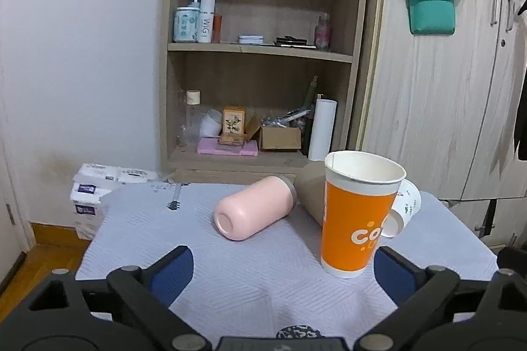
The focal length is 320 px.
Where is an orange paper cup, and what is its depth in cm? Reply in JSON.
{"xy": [362, 183], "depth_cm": 30.0}
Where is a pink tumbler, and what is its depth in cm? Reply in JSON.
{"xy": [246, 211], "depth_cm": 39.2}
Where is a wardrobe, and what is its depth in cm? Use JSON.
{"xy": [436, 104], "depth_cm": 75.4}
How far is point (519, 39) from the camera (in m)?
0.685
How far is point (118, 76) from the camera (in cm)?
101.4
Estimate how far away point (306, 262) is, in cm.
38.4
